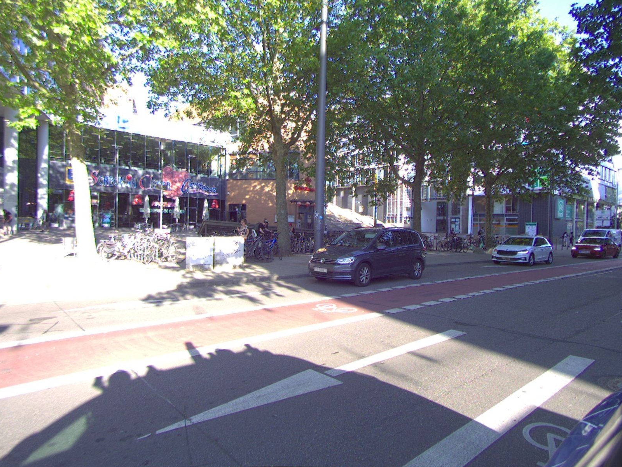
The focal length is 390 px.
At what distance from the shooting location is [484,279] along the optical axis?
12.5 m

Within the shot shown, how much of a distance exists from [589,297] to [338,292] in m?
5.72

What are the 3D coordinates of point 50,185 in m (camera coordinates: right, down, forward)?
(-23.90, -4.24, 33.67)

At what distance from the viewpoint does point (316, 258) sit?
36.8 ft

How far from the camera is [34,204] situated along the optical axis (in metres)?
32.8

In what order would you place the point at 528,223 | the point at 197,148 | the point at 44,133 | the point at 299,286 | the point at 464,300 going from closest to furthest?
the point at 464,300, the point at 299,286, the point at 44,133, the point at 197,148, the point at 528,223

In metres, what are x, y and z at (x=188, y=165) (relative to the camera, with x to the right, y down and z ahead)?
(-16.23, -8.71, 49.99)

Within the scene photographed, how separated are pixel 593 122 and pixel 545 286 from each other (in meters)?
23.3

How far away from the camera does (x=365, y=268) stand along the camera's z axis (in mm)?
10717

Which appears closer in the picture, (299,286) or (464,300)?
(464,300)

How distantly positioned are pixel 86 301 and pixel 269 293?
3892mm

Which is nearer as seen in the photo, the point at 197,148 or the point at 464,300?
the point at 464,300

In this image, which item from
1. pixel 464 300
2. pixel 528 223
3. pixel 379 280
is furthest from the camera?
pixel 528 223

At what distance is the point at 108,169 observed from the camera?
121ft

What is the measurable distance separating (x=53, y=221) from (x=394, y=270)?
1354 inches

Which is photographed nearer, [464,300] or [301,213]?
[464,300]

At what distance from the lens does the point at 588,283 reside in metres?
12.3

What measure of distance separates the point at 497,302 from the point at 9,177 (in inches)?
1202

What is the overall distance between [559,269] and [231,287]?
14036 mm

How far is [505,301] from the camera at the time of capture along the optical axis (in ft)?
28.6

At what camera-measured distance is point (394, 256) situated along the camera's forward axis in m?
11.8

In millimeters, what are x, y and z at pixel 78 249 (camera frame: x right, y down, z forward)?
(-7866, 532, 12494)

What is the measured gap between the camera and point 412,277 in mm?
12727
